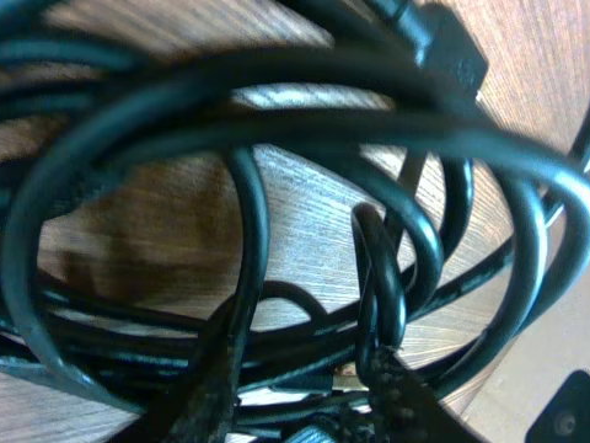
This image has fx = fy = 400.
Question: Given the surface at (430, 118) and the surface at (548, 95), return the one farther from the camera. Format: JSON
Answer: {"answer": "surface at (548, 95)"}

Question: which one closer to camera, the surface at (148, 43) or the surface at (570, 26)? Format: JSON
Answer: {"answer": "surface at (148, 43)"}

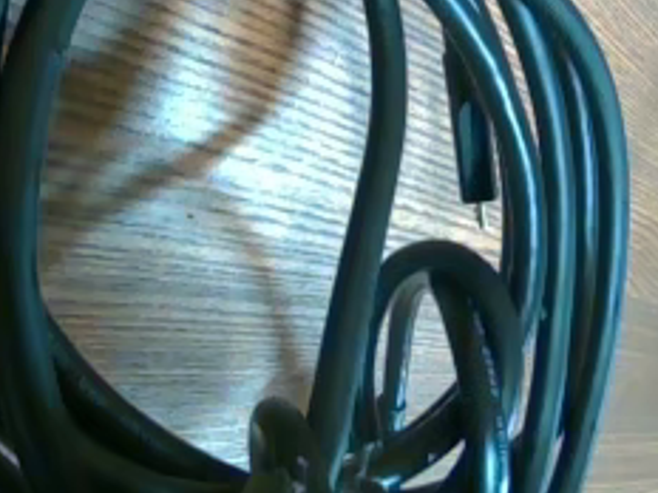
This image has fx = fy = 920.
Question: Given the surface at (228, 457) and the surface at (7, 219), return the one farther from the camera. Format: JSON
Answer: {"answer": "surface at (228, 457)"}

Question: which one closer to camera, the surface at (77, 111) or the surface at (168, 247)? Format: JSON
Answer: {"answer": "surface at (77, 111)"}

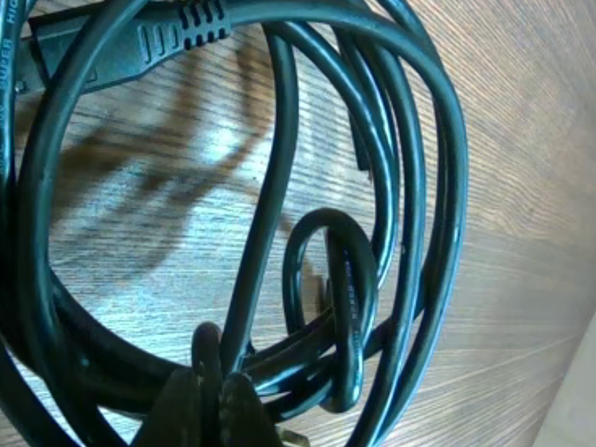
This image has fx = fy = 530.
Question: Given the surface at (145, 114) and the surface at (587, 70), return the one farther from the camera. Format: JSON
Answer: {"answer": "surface at (587, 70)"}

Question: which one closer to camera, the surface at (520, 148) or the surface at (130, 8)? Format: JSON
Answer: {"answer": "surface at (130, 8)"}

